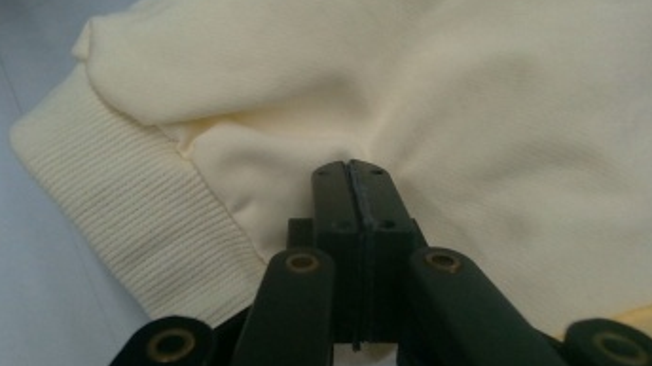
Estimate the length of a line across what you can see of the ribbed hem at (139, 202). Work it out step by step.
Physical size ≈ 3.4 cm
Edges: (90, 243), (189, 163)
Size in pixels = √((189 − 90)² + (243 − 163)²) = 127 px
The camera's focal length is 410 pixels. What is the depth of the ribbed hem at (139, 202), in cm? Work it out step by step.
Depth = focal length × physical size / size in pixels = 410 × 3.4 / 127 = 11.0 cm
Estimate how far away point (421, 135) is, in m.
0.142
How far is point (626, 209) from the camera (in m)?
0.128
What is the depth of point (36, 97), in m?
0.189
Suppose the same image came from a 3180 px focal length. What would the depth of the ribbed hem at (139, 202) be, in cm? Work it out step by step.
Depth = focal length × physical size / size in pixels = 3180 × 3.4 / 127 = 85.1 cm
